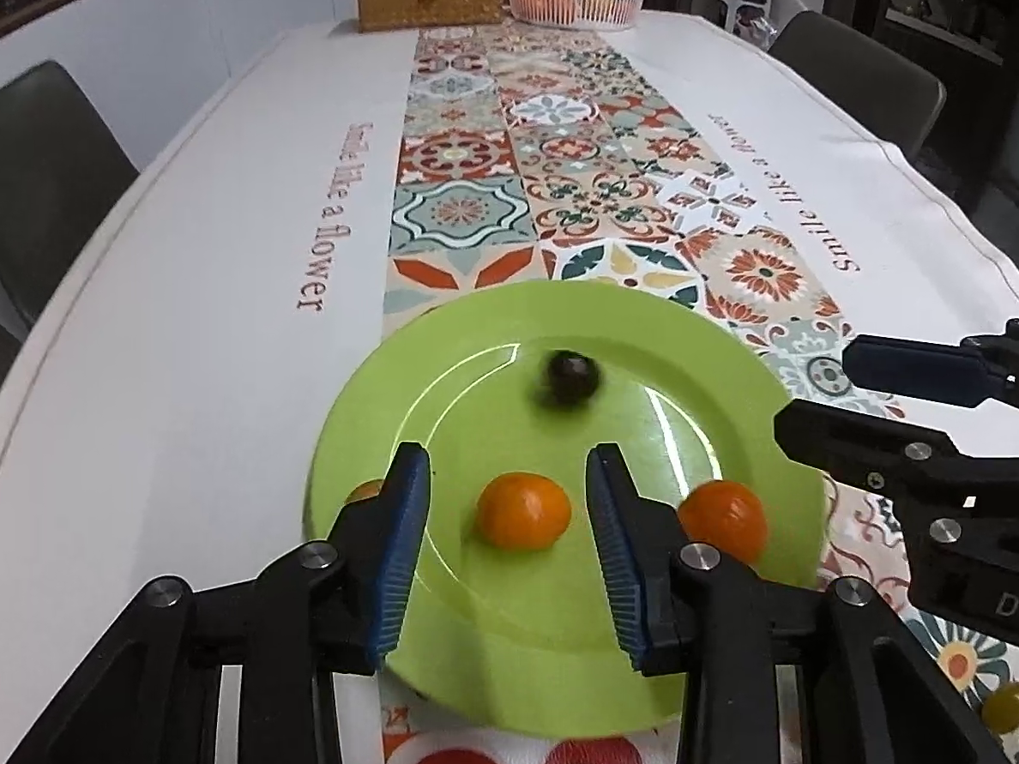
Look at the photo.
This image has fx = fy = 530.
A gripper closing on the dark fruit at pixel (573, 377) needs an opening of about 2.5 centimeters.
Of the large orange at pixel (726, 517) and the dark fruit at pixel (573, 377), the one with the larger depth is the dark fruit.
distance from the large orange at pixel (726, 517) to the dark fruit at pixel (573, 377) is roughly 9.5 centimeters
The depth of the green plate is 16.5 centimeters.
